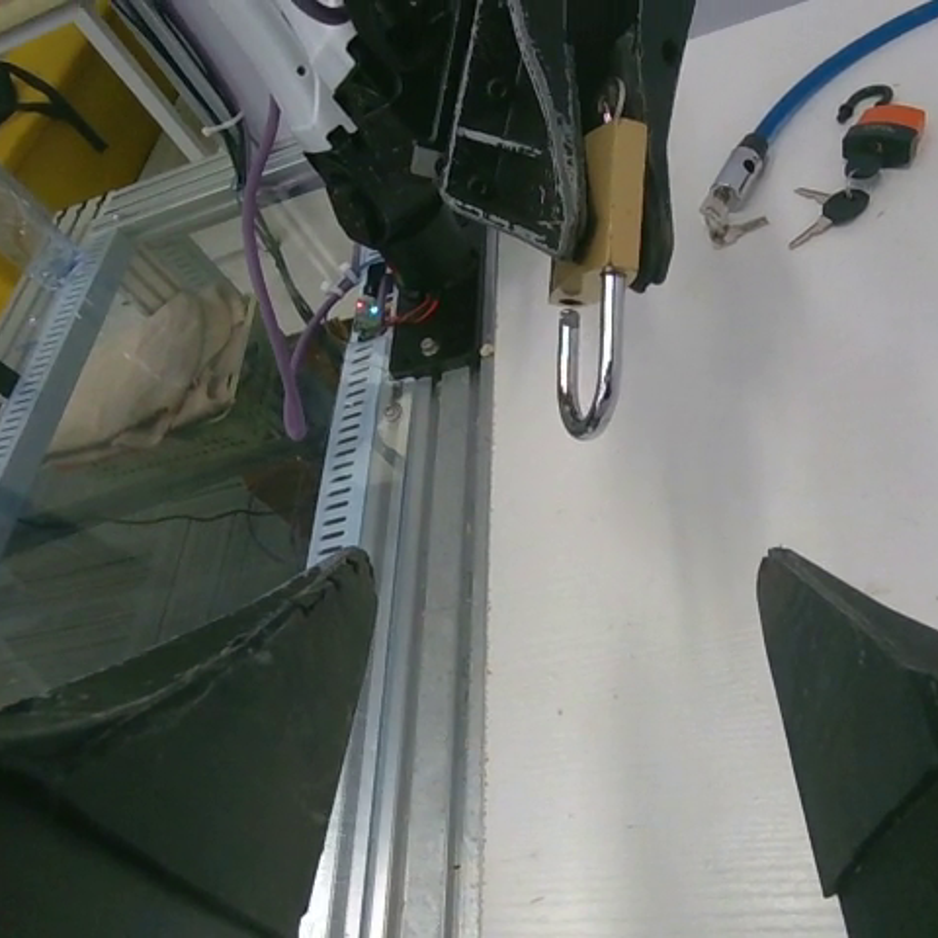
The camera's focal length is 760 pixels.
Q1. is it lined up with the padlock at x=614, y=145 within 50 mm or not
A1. yes

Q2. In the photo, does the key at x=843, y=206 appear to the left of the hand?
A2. no

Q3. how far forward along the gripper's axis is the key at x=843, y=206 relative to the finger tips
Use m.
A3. About 0.371 m.

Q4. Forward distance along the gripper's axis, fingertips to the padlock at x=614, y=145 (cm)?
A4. About 11.1 cm.

